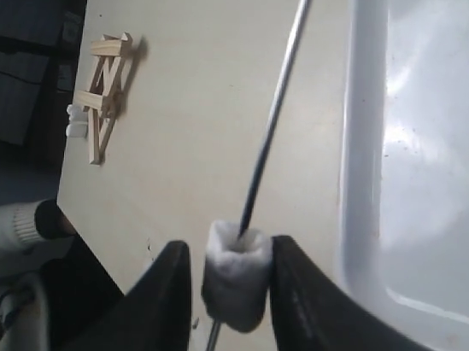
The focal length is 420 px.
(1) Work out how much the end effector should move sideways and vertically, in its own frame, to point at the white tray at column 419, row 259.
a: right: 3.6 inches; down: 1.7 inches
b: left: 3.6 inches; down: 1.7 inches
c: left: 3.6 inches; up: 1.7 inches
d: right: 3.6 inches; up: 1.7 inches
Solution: a
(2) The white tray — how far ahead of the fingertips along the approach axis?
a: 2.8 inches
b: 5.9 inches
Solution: a
